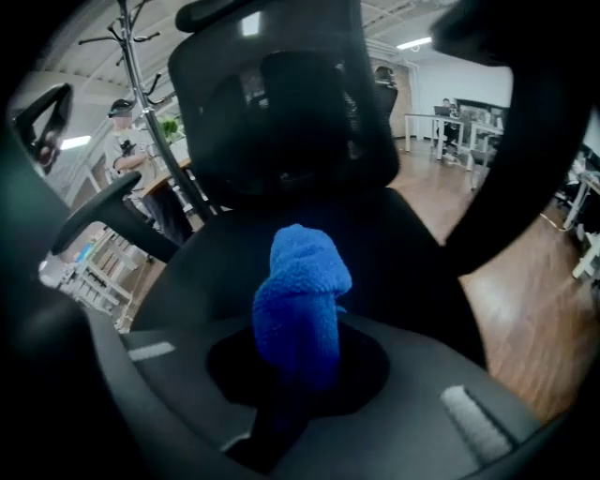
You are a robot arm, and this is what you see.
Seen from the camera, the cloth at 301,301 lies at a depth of 64 millimeters.
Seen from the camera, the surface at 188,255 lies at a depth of 252 millimeters.
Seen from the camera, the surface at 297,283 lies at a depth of 66 millimeters.
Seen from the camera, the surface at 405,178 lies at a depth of 1466 millimeters.
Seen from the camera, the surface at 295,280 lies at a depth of 67 millimeters.
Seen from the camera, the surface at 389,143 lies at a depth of 219 millimeters.
